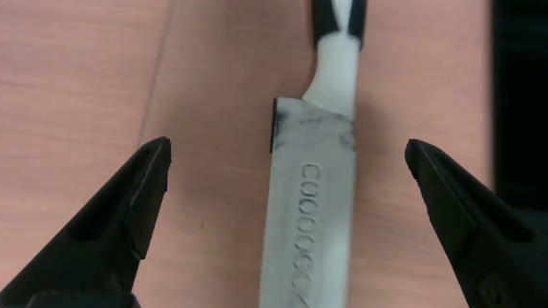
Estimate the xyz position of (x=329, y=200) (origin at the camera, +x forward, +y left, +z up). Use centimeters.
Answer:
(16.9, -3.0, -2.5)

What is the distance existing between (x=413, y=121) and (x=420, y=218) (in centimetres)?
6.1

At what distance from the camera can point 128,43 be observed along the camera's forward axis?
0.21 m

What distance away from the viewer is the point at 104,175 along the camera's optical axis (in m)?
0.18

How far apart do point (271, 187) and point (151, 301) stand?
9.1cm

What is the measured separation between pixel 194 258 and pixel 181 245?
10 millimetres

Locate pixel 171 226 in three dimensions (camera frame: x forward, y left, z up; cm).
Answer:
(17.7, 5.9, -4.2)

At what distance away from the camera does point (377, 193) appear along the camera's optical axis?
186mm

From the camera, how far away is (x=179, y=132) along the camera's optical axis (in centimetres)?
19.1

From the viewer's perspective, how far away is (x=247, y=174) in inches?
7.33

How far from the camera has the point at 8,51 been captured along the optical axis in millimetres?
200

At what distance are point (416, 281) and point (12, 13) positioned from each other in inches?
12.14

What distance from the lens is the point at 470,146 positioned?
0.644 feet

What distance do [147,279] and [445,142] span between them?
0.640 ft

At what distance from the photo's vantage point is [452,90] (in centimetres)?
20.6

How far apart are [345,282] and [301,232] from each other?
3.5cm

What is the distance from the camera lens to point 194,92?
0.651 feet

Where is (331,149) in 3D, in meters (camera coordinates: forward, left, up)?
(0.176, -0.032, 0.003)
